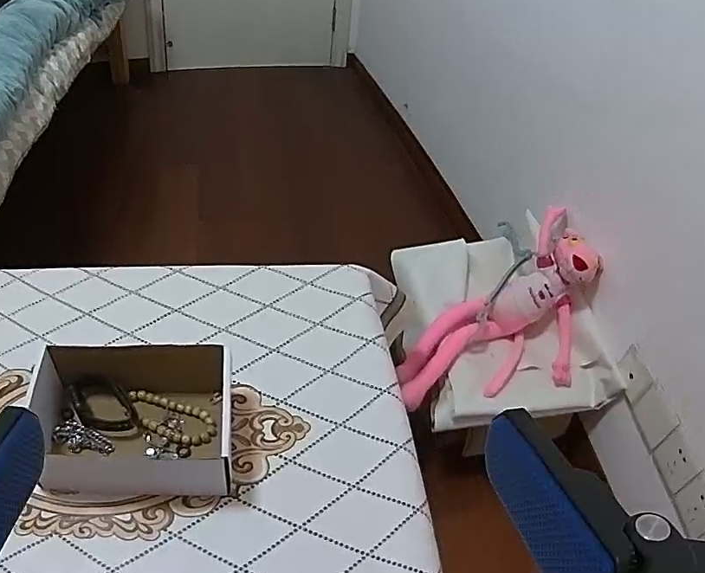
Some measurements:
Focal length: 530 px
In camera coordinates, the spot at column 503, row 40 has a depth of 110 centimeters.
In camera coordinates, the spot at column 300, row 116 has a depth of 197 centimeters.
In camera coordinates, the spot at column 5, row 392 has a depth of 46 centimeters.
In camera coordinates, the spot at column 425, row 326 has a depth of 95 centimeters.
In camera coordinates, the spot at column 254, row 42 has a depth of 223 centimeters.
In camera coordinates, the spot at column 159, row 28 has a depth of 205 centimeters.
